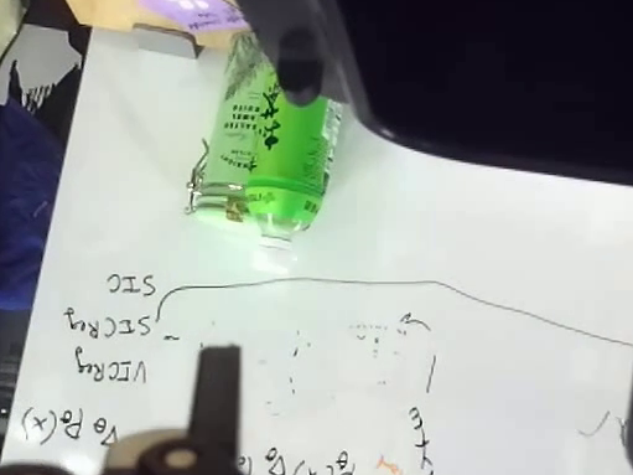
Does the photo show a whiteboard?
yes

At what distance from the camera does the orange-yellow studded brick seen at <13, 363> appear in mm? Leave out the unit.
no orange-yellow studded brick in this image

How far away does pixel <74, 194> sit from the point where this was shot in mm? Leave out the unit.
875

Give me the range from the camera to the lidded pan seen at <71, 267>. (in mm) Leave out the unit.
no lidded pan visible

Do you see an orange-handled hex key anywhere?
no

